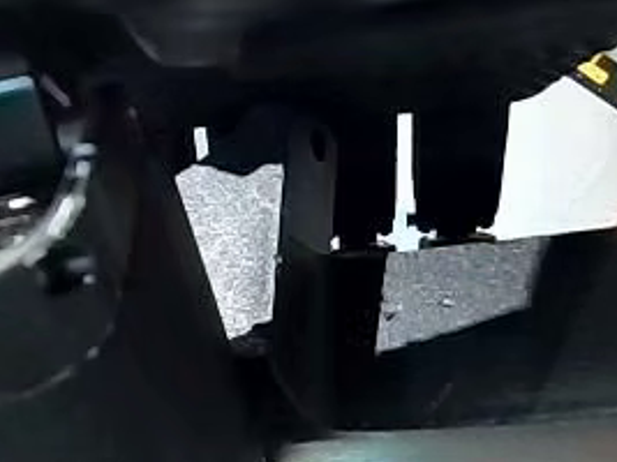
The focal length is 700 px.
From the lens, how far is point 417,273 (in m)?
0.095

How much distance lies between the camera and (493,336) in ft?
0.298

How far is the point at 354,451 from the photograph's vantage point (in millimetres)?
90

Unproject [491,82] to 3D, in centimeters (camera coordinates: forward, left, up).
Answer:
(10.7, -2.7, 2.2)

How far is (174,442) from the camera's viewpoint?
62mm

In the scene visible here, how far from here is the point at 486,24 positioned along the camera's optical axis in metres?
0.064

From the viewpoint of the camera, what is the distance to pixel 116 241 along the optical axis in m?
0.053

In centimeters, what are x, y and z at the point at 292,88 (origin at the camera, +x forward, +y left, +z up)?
(10.9, 0.3, 2.2)

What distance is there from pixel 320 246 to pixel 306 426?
0.027 meters

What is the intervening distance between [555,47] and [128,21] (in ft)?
0.132

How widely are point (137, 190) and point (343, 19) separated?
23 millimetres

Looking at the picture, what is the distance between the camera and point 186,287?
6.2cm

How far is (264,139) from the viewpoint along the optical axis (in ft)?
0.350

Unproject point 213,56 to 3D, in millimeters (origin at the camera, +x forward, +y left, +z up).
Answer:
(63, 8, 16)

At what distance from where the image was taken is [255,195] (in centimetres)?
10.2

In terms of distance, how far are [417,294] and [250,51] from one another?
4.3 cm

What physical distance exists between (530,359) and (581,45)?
0.039m
